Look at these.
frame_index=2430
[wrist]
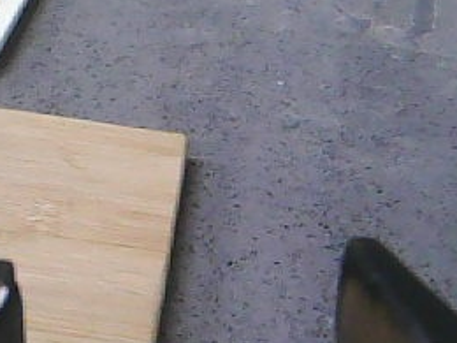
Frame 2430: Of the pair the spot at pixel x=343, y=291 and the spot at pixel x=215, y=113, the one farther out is the spot at pixel x=215, y=113.
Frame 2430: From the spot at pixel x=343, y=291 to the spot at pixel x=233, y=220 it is 28.4 cm.
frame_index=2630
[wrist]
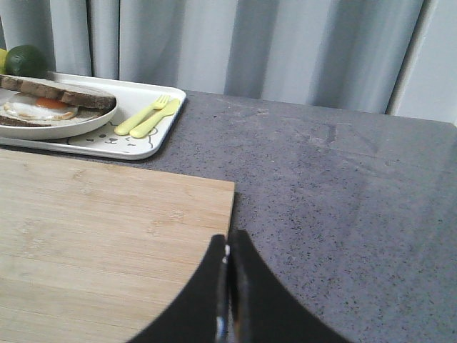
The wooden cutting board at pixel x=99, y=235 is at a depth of 31.6 cm.
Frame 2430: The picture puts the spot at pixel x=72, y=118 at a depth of 40.7 cm.
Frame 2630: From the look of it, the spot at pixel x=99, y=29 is 68.4 cm from the camera.
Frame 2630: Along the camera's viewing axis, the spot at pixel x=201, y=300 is 7.5 cm out.
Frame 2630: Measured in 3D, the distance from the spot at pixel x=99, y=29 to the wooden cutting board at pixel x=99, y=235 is 50.6 cm.
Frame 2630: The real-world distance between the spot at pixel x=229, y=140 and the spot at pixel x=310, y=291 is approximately 28.5 cm.
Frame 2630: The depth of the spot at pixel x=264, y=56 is 71.5 cm.
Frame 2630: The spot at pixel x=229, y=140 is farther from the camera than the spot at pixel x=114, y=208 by 19.2 cm.
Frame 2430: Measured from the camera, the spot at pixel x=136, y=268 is 33.5 cm away.
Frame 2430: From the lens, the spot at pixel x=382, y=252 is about 11.1 cm away.
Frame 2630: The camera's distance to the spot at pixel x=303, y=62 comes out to 69.3 cm.
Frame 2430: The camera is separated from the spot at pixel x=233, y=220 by 39.0 cm.
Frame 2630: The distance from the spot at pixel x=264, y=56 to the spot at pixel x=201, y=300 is 69.0 cm.
